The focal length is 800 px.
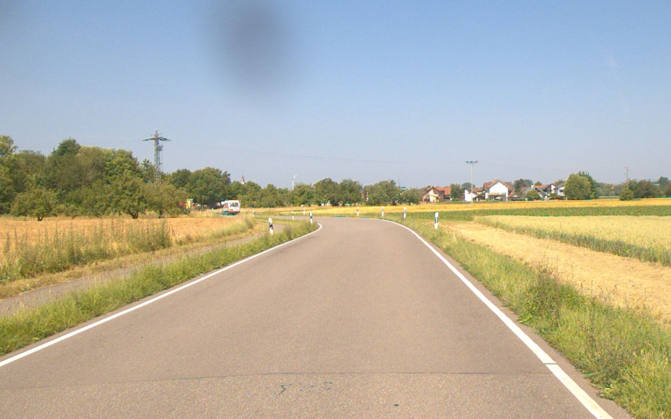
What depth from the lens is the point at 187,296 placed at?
1435 centimetres

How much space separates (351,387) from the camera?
6657 mm

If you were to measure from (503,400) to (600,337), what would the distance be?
2.07 meters

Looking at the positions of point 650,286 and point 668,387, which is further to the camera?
point 650,286

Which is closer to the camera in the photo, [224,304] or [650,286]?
[224,304]

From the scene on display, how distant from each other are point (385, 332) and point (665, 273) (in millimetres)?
14046

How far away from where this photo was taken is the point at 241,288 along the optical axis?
1512 centimetres

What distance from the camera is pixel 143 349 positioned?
8876mm

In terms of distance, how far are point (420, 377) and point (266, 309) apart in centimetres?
510

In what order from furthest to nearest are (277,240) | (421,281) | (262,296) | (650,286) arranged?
(277,240) > (650,286) > (421,281) > (262,296)

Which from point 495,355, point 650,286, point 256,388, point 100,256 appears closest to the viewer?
point 256,388

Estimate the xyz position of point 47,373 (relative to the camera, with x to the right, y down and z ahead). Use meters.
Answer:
(-2.76, 1.50, 7.98)

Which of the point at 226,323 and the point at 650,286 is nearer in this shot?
the point at 226,323

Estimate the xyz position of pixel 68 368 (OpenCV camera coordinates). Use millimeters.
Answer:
(-2593, 1482, 8090)

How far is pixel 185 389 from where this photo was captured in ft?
22.4

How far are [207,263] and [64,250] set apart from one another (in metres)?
6.23

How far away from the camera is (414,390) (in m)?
6.66

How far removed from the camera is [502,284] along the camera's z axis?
13100 mm

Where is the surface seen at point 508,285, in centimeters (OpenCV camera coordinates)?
(283, 118, 1303)

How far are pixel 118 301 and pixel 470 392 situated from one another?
8.24m

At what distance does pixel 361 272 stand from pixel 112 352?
9149 mm

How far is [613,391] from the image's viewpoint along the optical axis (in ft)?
20.6

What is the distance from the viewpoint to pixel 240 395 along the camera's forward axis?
6506 millimetres
